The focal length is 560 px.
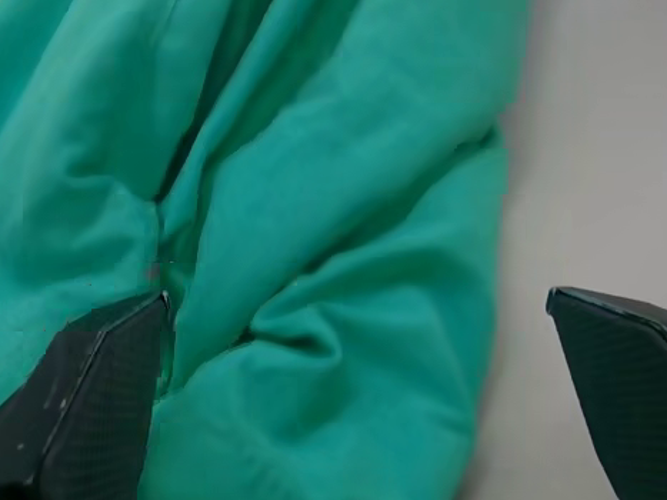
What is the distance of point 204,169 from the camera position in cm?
12.5

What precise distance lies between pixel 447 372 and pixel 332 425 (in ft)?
0.075

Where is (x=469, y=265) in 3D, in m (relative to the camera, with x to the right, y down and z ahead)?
(0.026, 0.003, 0.110)

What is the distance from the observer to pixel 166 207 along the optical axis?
0.121 metres

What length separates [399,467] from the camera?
92 millimetres

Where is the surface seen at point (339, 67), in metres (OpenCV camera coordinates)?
(0.001, -0.040, 0.125)

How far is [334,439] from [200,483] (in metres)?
0.023

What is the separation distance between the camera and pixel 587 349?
0.092 m

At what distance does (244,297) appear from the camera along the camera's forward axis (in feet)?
0.355

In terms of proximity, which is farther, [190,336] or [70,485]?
[190,336]

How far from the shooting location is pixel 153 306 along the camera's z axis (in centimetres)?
8.8

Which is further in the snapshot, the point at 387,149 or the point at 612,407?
the point at 387,149

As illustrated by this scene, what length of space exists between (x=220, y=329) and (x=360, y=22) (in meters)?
0.076

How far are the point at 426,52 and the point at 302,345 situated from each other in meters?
0.071

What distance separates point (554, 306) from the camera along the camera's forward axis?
0.098 metres

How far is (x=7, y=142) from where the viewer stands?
13.1 centimetres

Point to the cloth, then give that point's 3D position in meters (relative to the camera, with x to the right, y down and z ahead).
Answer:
[312, 206], at (-0.004, -0.009, 0.112)

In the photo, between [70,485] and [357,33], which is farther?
[357,33]
